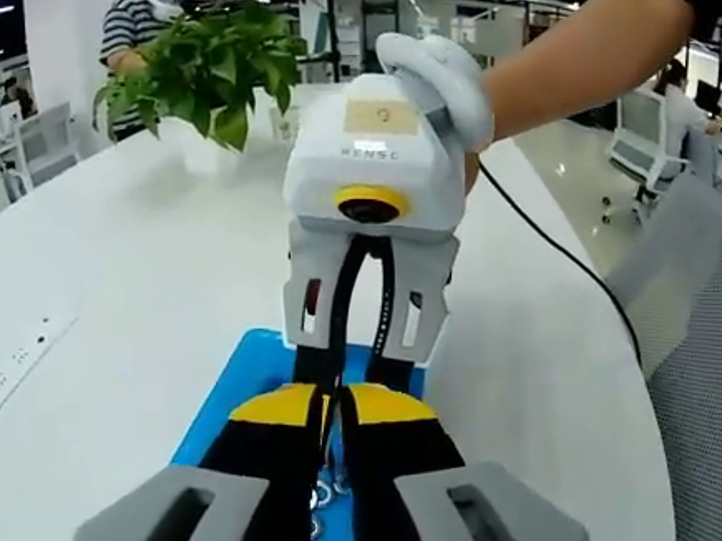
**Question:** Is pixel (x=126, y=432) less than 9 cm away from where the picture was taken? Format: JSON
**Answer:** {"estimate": false}

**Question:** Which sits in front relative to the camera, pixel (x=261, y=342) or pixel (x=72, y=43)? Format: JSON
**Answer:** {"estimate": "pixel (x=261, y=342)"}

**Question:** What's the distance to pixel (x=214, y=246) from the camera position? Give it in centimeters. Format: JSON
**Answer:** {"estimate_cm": 41.0}

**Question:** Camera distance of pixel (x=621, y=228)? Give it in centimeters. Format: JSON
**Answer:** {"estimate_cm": 191.4}

